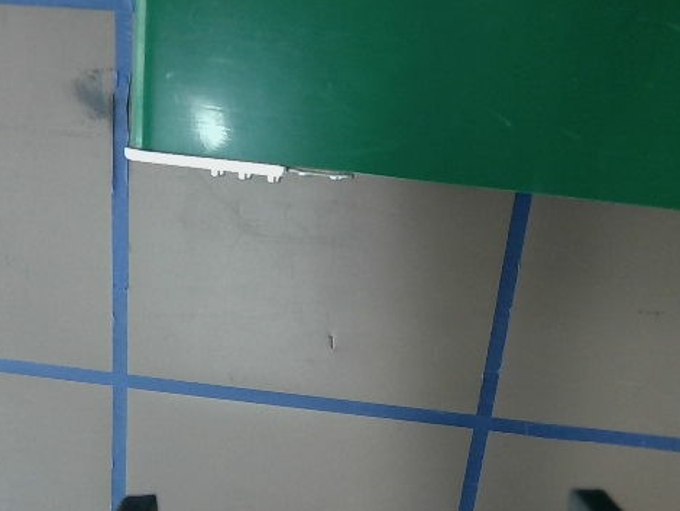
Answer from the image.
Of the point at column 136, row 436 and the point at column 306, row 74, which is a longer way from the camera?
Answer: the point at column 136, row 436
What is the range offset of the point at column 334, row 232 behind the point at column 159, row 149?
Answer: approx. 0.083 m
Range to the point at column 371, row 430?
Answer: approx. 0.443 m
What's the range from the camera to the point at column 617, row 403?
Answer: approx. 0.430 m
Depth of the point at column 511, row 322 from the viewer?
Answer: approx. 0.419 m
